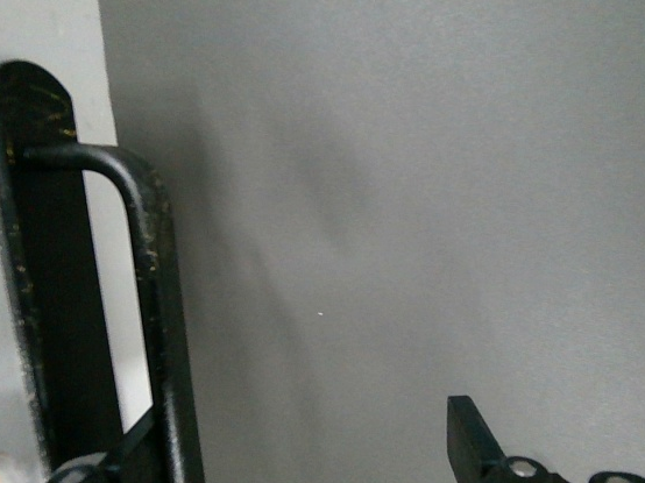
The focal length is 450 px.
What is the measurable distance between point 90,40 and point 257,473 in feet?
0.890

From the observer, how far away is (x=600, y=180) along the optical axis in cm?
23.8

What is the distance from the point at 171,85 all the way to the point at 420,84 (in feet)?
0.477

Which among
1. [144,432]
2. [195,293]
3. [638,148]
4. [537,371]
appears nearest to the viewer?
[144,432]

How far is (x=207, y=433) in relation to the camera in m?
0.306

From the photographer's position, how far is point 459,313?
264mm

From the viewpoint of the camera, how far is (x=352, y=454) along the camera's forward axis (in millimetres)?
290

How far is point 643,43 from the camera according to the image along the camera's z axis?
0.738 ft

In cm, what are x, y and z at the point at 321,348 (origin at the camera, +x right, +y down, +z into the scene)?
(0.0, 6.7, 28.2)

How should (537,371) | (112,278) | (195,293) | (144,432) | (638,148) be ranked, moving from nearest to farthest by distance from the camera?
(144,432) → (112,278) → (638,148) → (537,371) → (195,293)

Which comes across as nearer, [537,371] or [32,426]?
[32,426]

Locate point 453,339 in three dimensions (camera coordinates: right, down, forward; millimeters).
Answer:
(79, 59, 267)

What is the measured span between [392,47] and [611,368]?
22.3 cm

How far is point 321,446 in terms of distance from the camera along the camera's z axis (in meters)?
0.293

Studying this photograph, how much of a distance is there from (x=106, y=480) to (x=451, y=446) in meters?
0.100

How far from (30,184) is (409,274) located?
19.0cm

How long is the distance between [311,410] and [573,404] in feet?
0.530

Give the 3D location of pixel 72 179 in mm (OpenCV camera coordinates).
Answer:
(-85, -21, 158)

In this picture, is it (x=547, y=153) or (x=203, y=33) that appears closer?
(x=547, y=153)

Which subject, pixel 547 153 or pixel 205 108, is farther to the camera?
pixel 205 108

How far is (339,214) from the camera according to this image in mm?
267

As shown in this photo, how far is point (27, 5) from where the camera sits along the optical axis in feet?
0.485

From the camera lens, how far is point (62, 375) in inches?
5.89
